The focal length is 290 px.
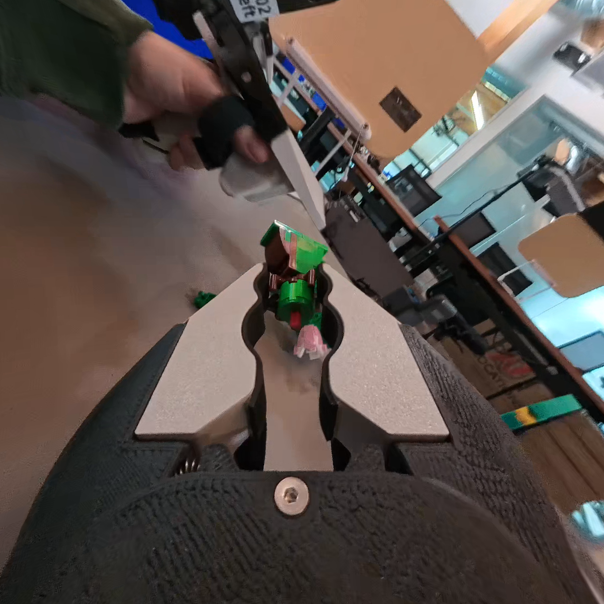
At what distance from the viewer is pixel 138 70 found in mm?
177

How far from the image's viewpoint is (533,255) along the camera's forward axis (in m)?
1.343

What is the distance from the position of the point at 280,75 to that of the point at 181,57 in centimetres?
275.7

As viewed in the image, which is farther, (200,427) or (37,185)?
(37,185)

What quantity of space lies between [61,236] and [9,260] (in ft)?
0.105

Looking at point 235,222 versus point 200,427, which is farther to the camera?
point 235,222

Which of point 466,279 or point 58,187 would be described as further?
point 466,279

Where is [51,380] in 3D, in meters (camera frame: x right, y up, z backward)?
(-0.108, -0.033, -0.124)

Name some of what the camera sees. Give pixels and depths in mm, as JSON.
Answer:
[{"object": "pink flower", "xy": [308, 344], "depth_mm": 239}]

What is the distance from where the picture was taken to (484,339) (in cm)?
216.9

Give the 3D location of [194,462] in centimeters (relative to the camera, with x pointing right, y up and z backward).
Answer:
(-2.4, -3.5, -6.4)

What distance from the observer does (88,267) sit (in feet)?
0.545

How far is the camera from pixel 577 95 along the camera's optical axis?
2.946 m

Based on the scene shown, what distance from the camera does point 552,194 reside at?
1331 mm

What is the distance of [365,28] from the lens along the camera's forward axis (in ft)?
1.587

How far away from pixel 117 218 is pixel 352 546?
0.232 m

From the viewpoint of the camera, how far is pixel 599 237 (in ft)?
3.965

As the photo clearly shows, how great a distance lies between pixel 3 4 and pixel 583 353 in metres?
2.647
